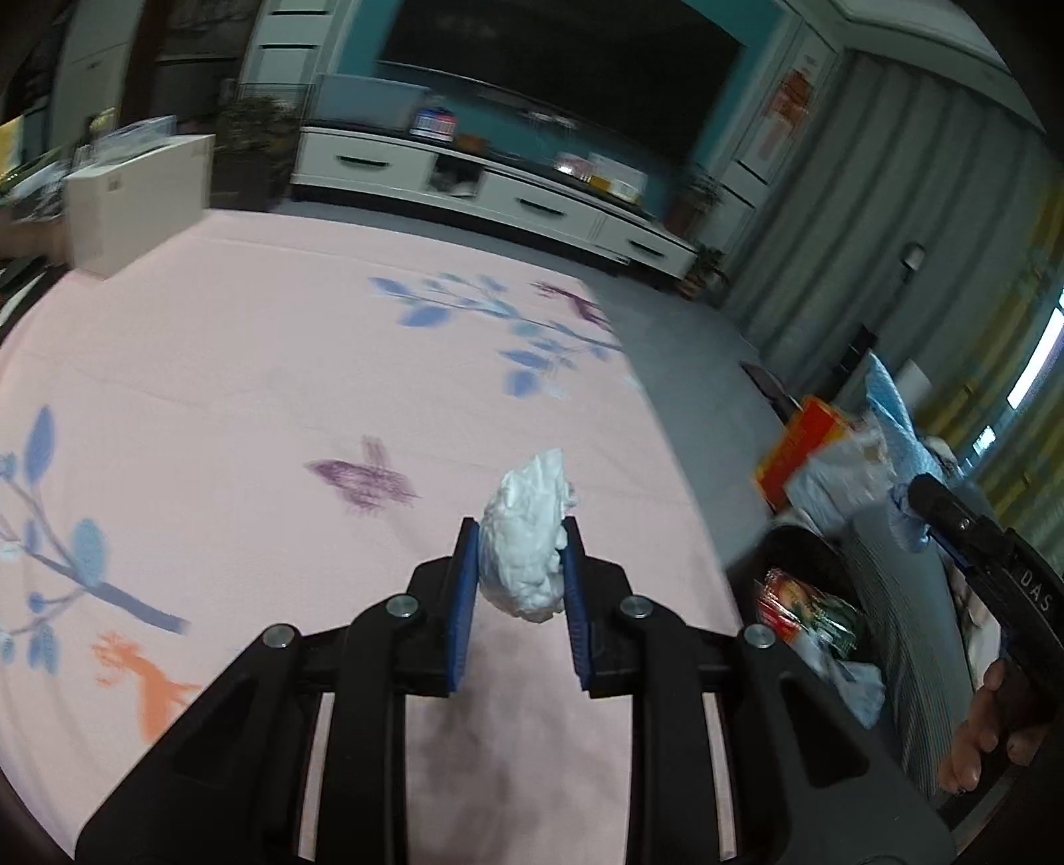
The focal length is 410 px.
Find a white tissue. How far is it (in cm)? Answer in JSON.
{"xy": [523, 535], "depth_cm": 11.0}
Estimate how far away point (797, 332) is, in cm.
187.8
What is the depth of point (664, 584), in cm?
24.6
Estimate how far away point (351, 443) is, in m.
0.24
